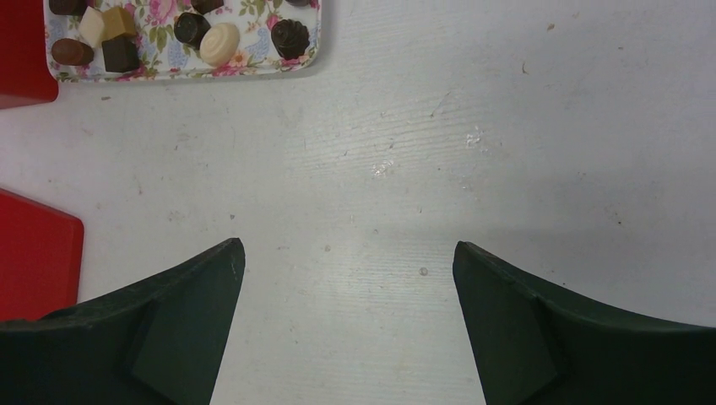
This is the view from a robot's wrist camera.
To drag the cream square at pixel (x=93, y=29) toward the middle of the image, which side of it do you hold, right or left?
Right
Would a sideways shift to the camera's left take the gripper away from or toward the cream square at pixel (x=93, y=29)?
Toward
